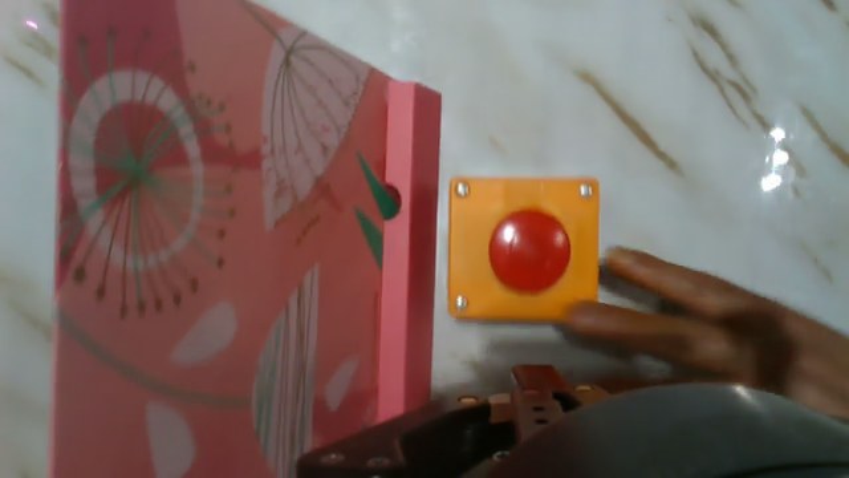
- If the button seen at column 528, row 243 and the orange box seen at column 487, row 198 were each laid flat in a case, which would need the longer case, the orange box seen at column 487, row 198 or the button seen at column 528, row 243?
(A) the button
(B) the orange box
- (B)
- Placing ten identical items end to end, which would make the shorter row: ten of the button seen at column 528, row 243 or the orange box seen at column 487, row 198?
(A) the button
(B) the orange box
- (A)
